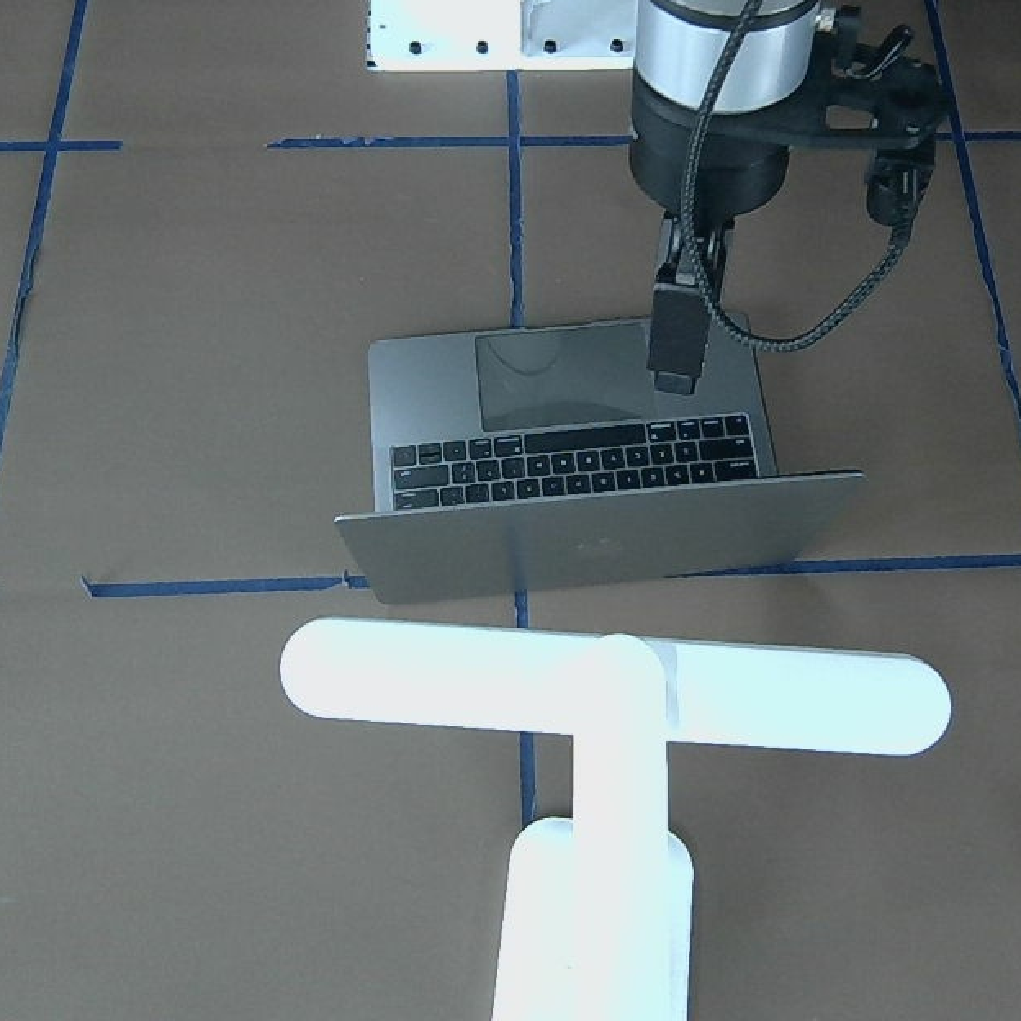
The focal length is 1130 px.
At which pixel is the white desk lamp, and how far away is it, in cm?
(596, 918), 42.2 cm
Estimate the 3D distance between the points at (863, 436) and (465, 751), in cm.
38.9
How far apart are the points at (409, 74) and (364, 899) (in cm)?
68.8
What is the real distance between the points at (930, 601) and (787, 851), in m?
0.214
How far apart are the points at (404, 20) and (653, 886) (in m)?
0.842
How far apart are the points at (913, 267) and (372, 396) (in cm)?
46.6
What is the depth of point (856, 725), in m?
0.462
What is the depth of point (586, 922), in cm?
42.2
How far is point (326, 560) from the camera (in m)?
0.836
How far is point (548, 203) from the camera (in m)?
0.971
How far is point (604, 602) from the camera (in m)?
0.832
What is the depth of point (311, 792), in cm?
76.8
